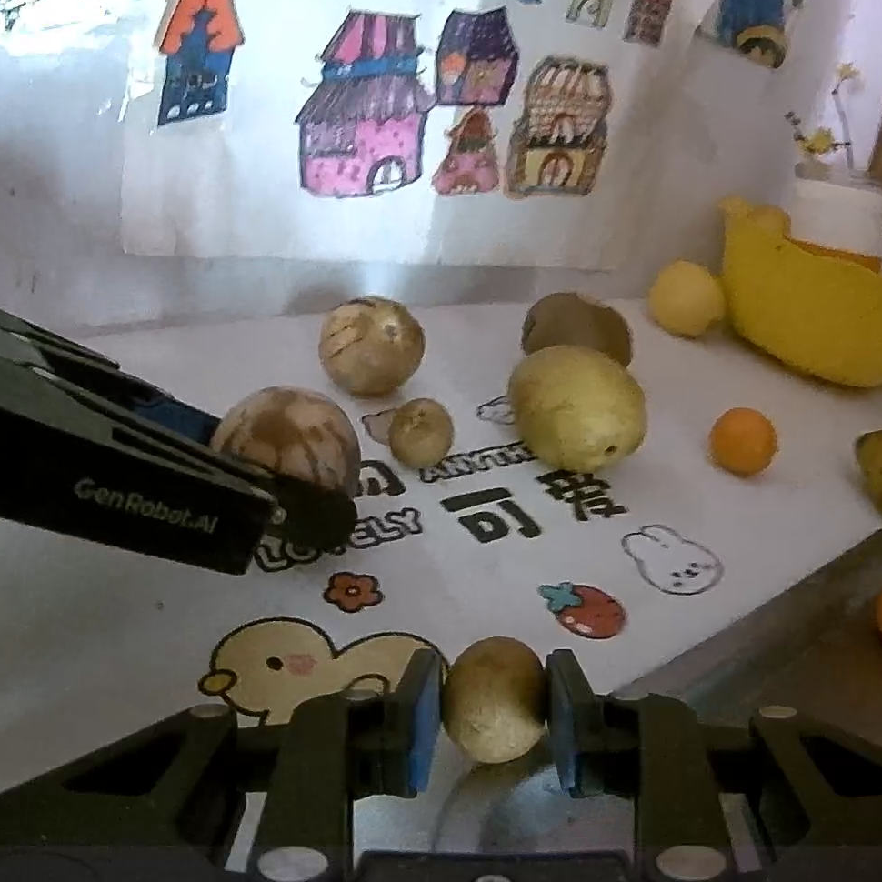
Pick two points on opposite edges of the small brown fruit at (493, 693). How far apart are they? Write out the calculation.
Physical span ≈ 2.7 cm
Edge pixels: (492, 637), (496, 764)
Span in the image = √((496 − 492)² + (764 − 637)²) = 127 px
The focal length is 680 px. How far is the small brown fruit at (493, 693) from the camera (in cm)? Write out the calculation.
Depth = focal length × physical span / span in the image = 680 × 2.7 / 127 = 14.5 cm
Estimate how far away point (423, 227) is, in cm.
38.7
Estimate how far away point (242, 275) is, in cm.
35.5
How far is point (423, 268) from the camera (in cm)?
41.5
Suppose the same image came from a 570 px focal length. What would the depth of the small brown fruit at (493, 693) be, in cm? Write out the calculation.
Depth = focal length × physical span / span in the image = 570 × 2.7 / 127 = 12.1 cm
